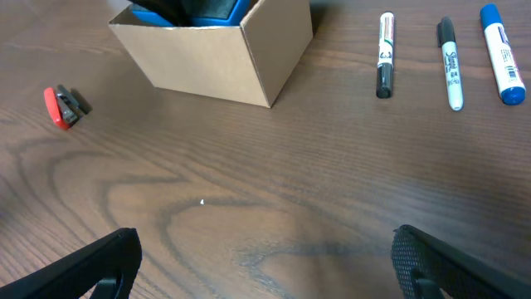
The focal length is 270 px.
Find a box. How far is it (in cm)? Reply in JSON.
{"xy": [224, 62], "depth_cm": 26.1}
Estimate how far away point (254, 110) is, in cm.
30.3
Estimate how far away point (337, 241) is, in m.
0.20
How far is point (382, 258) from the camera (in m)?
0.18
